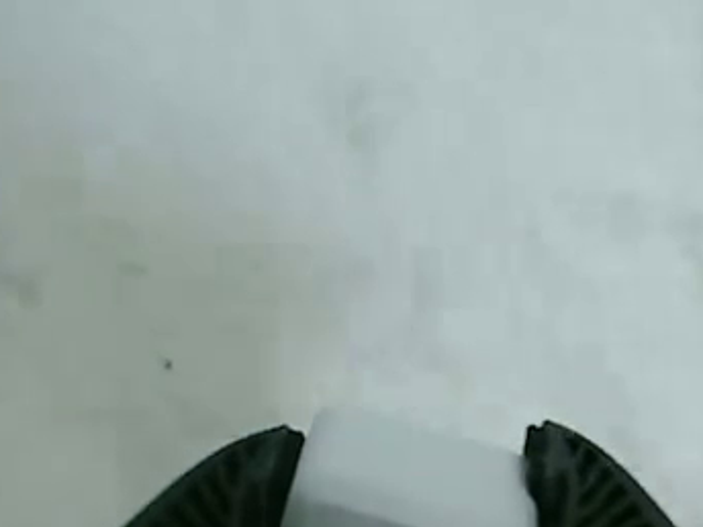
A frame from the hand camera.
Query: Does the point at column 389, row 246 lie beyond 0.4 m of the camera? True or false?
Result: False
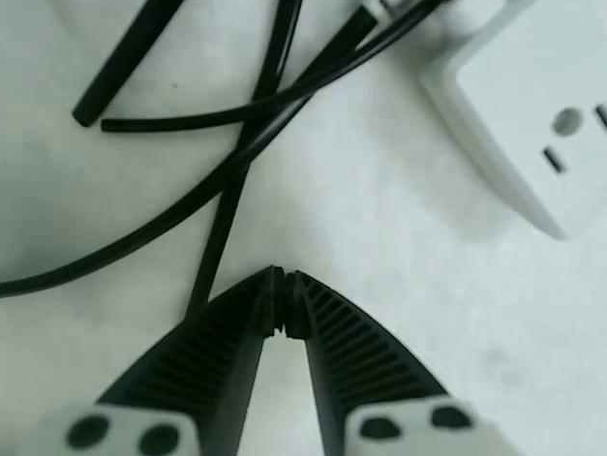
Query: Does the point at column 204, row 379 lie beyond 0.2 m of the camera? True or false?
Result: False
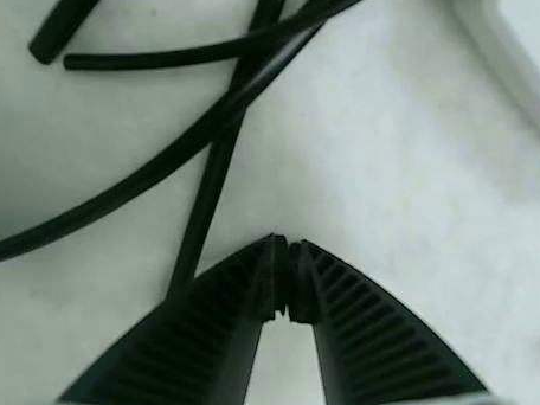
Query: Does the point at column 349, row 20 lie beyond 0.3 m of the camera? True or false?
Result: False
